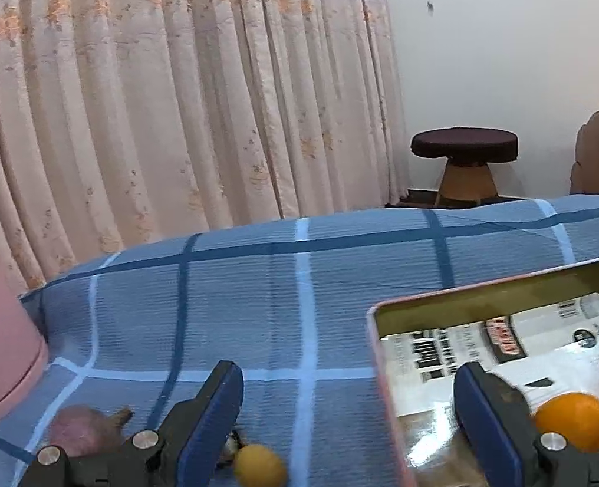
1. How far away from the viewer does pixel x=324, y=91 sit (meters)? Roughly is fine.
1.73 meters
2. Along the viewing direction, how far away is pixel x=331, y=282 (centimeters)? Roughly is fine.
27 centimeters
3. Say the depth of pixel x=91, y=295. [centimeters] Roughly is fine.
31 centimeters
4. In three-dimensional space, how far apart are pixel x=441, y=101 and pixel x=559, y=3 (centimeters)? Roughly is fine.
112 centimeters
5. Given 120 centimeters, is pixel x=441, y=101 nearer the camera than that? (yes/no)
no
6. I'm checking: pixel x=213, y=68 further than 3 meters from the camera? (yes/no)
no
